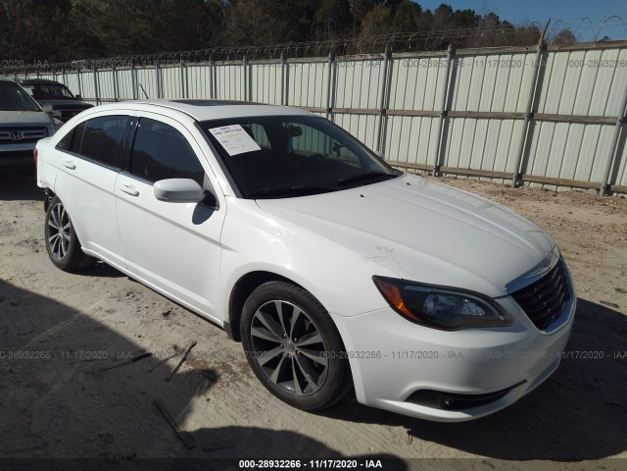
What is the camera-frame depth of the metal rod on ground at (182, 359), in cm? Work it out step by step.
Edges: (195, 340), (168, 381)
Actual size parallel to the image plane ≈ 34.2 cm
Apparent size = sqrt((195 - 168)^2 + (381 - 340)^2) = 49 px
Focal length ≈ 460 px
Distance = focal length * actual size / apparent size = 460 * 34.2 / 49 = 321.1 cm
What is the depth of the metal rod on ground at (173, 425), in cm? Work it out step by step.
Edges: (153, 399), (193, 448)
Actual size parallel to the image plane ≈ 35.3 cm
Apparent size = sqrt((193 - 153)^2 + (448 - 399)^2) = 63 px
Distance = focal length * actual size / apparent size = 460 * 35.3 / 63 = 257.7 cm
